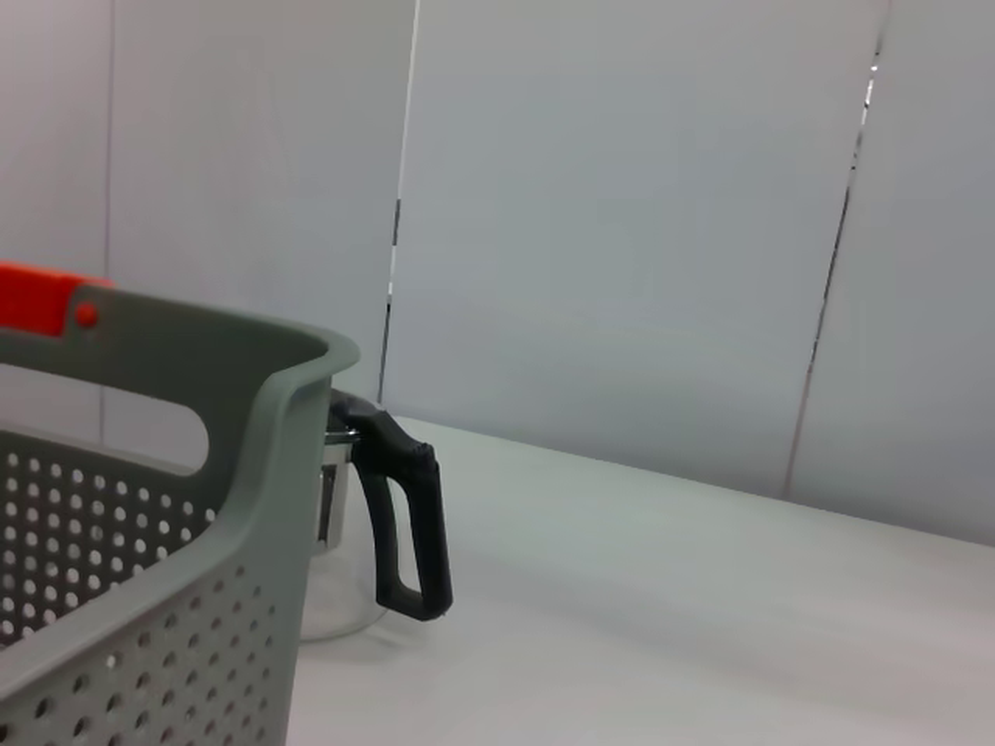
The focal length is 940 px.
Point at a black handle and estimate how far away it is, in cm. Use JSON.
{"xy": [412, 522], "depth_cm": 48.6}
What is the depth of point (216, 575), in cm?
24.2
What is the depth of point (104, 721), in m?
0.21
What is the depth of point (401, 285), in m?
0.89
